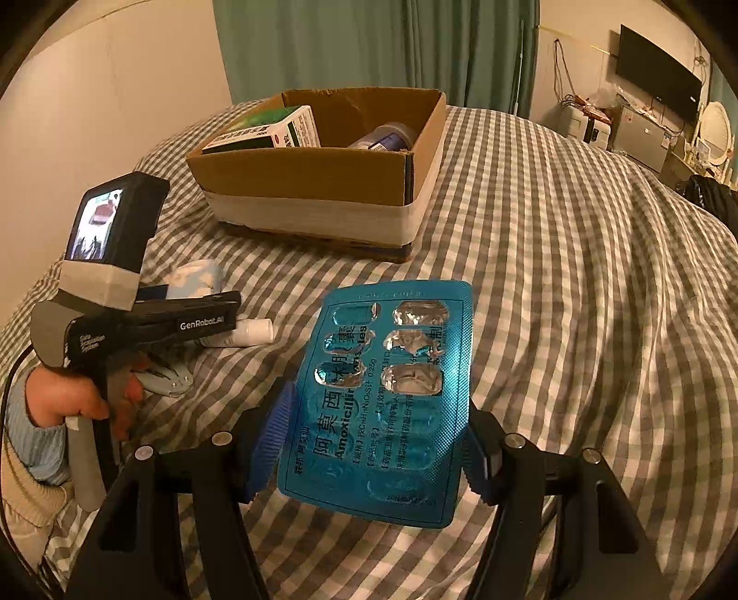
From the surface at column 174, row 427 to the surface at column 453, row 362 it is nineteen centimetres.
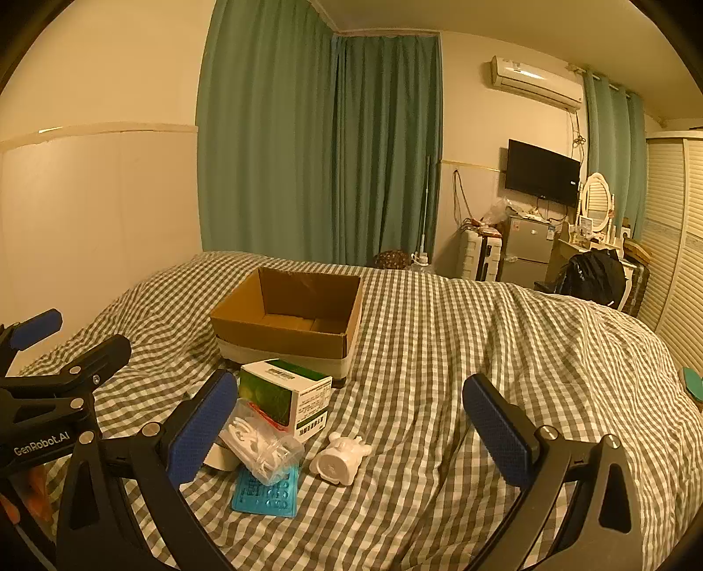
From the surface at column 382, row 143 to the surface at column 358, row 284 it is one hundred ninety-nine centimetres.
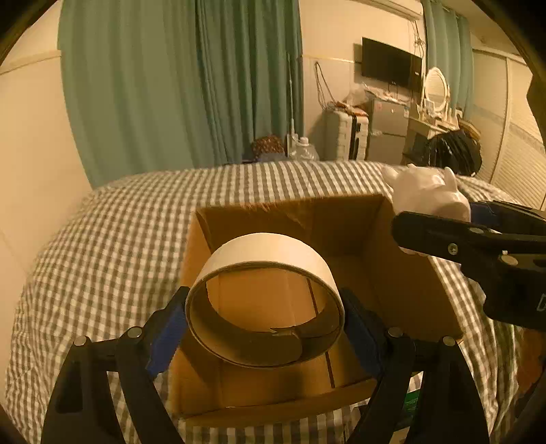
From the surface at column 194, row 134 to the surface at column 333, row 264 it is one hundred fifty centimetres.
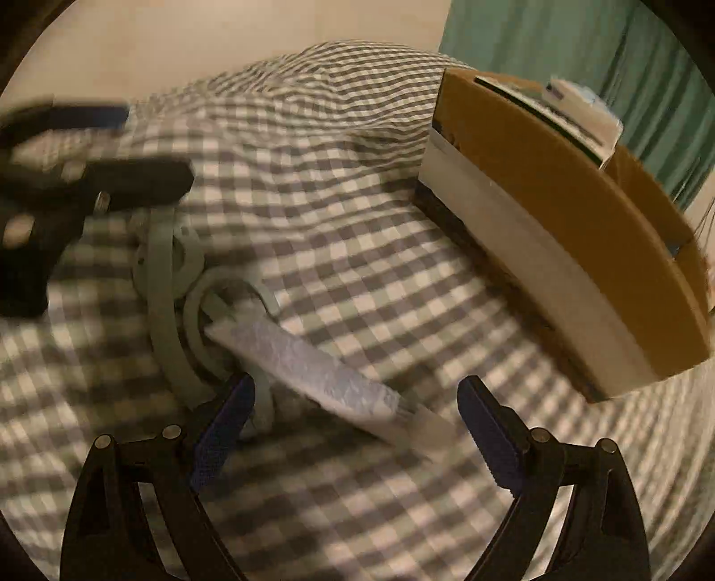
From the surface at column 394, row 110 to the surface at column 280, row 396 it is thirty-three centimetres.
